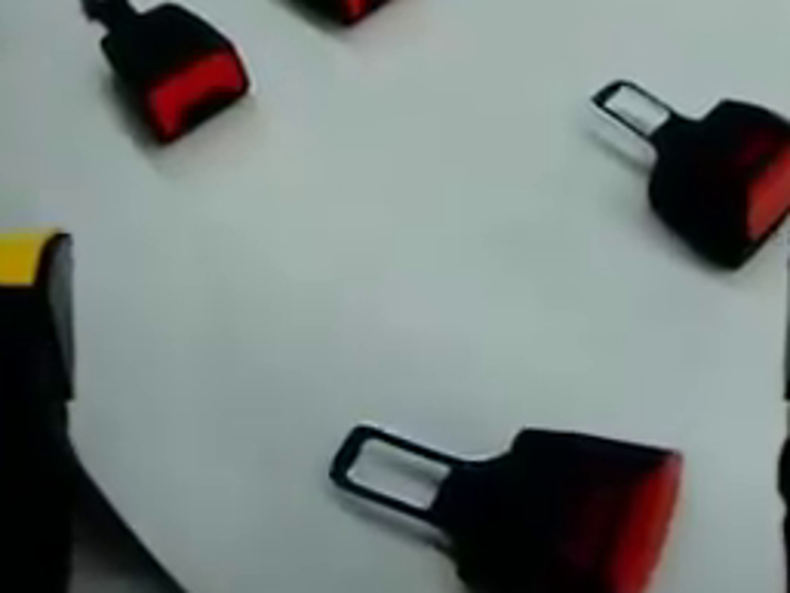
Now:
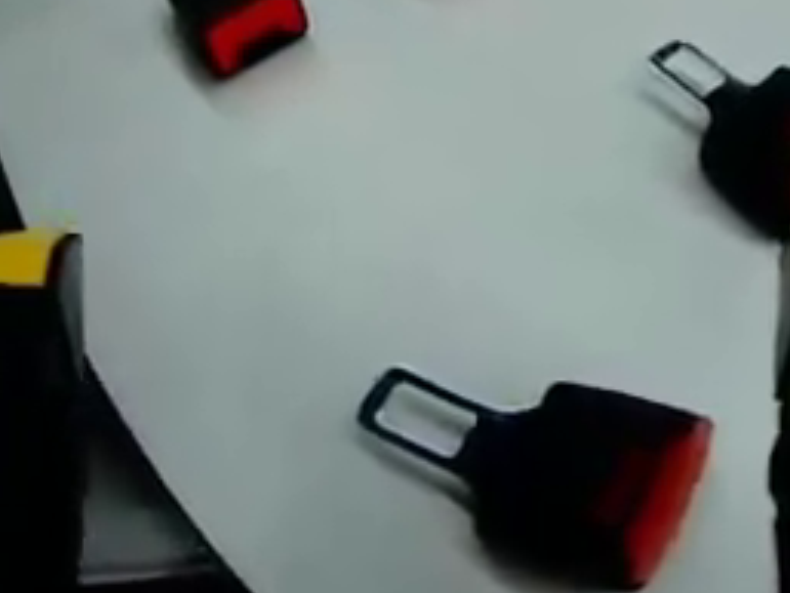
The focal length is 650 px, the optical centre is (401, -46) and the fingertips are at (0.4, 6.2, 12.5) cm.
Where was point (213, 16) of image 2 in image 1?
[154, 78]
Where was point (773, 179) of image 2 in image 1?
[723, 213]
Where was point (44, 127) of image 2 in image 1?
out of view
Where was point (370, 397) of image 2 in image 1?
[340, 455]
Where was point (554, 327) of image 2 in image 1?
[515, 371]
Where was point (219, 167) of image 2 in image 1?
[169, 230]
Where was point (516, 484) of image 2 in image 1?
[492, 528]
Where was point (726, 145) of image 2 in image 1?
[674, 182]
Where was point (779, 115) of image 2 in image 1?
[725, 149]
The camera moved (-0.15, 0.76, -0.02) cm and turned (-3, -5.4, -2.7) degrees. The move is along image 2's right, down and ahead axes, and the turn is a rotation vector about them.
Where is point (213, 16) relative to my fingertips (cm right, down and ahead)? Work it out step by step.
In image 1: (154, 78)
Lens distortion: too large to triangulate
Depth ≈ 25.9 cm
Right of the camera ≈ -7.7 cm
Down from the camera ≈ 2.6 cm
Offset = (right, down, depth) - fingertips = (-7.7, 2.6, 25.9) - (0.4, 6.2, 12.5) = (-8.1, -3.6, 13.4) cm
Between the fingers? no
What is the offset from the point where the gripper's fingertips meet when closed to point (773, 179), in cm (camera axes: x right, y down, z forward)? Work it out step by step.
In image 1: (723, 213)
Lens distortion: too large to triangulate
Depth ≈ 16.6 cm
Right of the camera ≈ 11.3 cm
Down from the camera ≈ 6.9 cm
Offset = (right, down, depth) - fingertips = (11.3, 6.9, 16.6) - (0.4, 6.2, 12.5) = (10.9, 0.7, 4.1) cm
Between the fingers? no
